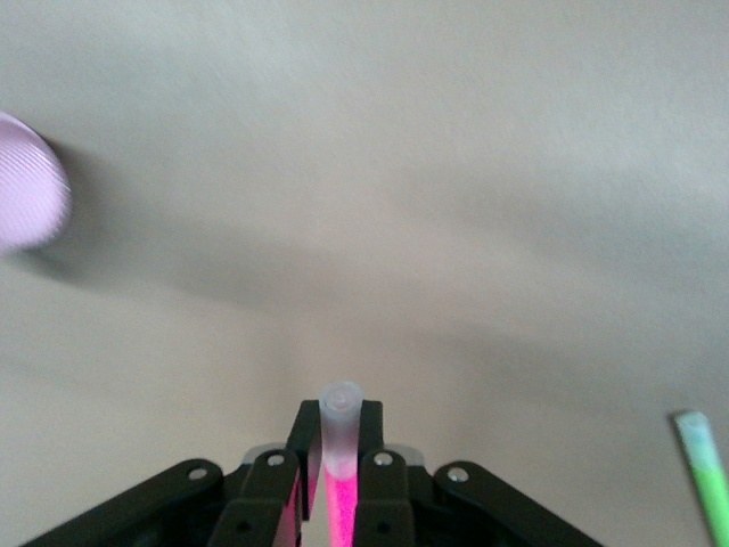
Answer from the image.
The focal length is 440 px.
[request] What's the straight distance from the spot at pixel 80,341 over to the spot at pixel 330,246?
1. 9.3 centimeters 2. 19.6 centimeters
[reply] 2.
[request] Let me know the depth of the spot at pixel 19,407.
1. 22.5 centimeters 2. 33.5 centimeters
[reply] 2.
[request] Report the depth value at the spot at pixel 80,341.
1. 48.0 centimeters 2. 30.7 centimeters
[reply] 2.
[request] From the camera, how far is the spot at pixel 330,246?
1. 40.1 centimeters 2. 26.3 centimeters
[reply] 2.
